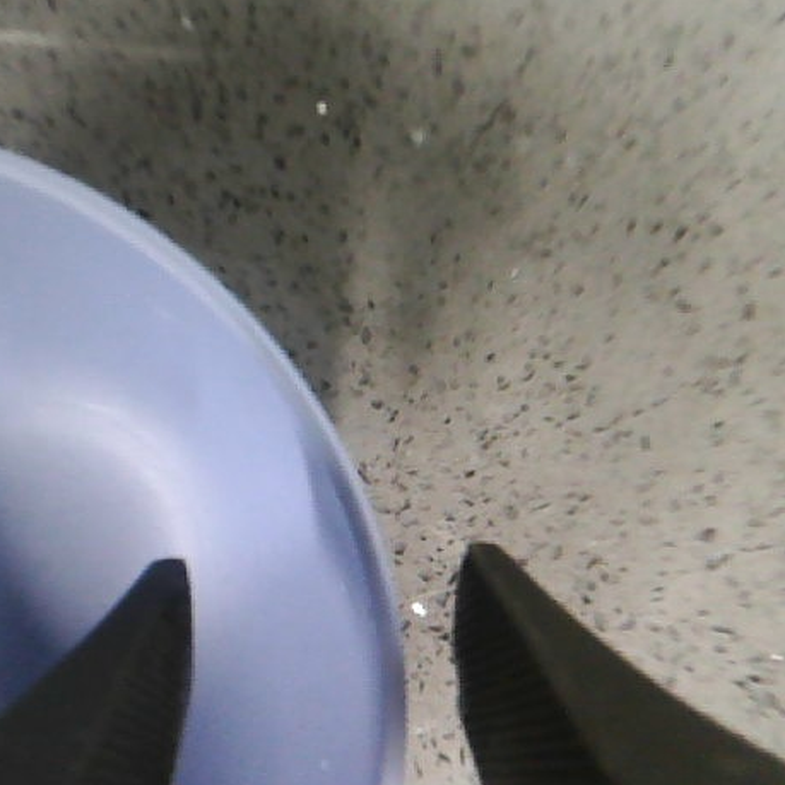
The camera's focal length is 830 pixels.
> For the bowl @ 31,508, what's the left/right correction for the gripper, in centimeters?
6.1 centimeters to the left
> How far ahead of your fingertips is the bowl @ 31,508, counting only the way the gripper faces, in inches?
2.2 inches
